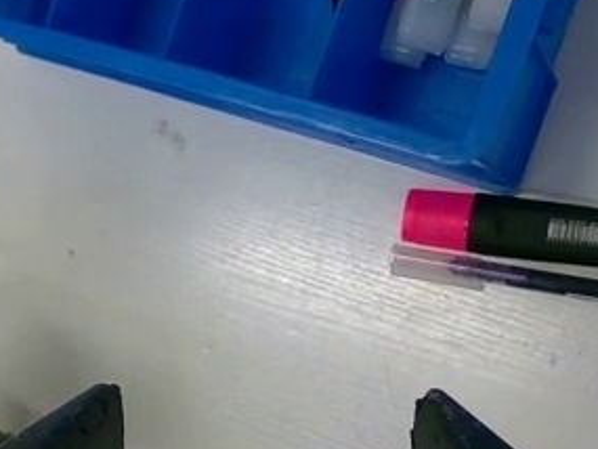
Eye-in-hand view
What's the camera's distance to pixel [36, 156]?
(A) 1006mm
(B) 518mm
(B) 518mm
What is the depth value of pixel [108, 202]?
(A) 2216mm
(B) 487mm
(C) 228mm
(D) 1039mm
(B) 487mm
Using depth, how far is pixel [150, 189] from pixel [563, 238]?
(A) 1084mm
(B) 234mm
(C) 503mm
(B) 234mm
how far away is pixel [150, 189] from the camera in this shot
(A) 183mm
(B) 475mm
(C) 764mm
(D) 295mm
(B) 475mm
